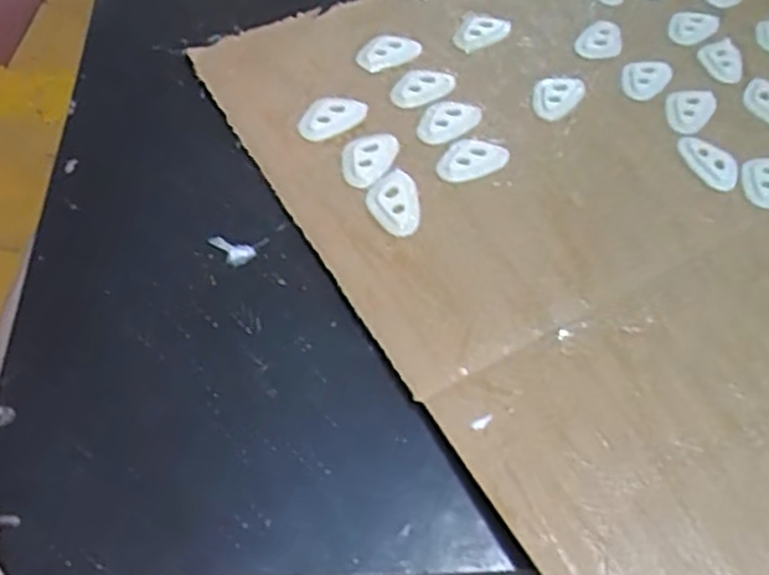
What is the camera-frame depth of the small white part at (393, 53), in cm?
27.6
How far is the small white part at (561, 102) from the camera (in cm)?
27.1
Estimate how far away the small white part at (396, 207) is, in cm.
23.9
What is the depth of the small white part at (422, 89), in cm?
26.8
